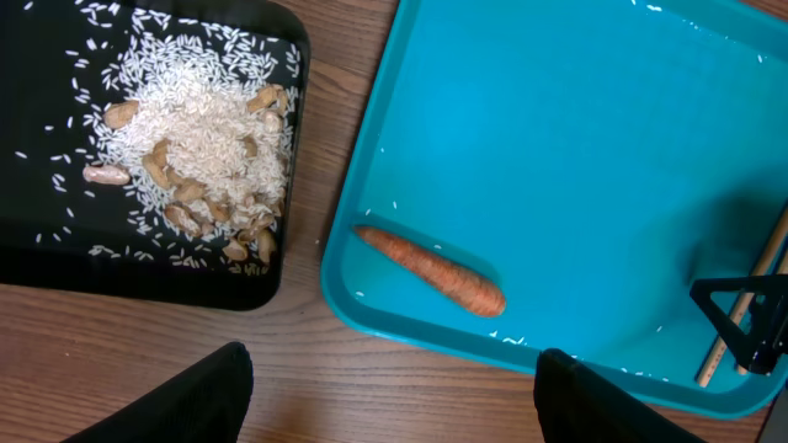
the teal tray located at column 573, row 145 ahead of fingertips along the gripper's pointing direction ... 220 mm.
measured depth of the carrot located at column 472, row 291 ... 287 mm.
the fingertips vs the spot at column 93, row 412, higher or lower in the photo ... Higher.
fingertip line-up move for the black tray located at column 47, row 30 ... Left by 214 mm, then up by 72 mm.
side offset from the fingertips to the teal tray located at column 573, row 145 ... Right by 132 mm.
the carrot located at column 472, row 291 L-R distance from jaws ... Right by 56 mm.
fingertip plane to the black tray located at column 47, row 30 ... 201 mm.
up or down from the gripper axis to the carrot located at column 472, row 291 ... Down.
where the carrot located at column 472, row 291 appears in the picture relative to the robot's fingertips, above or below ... Above.
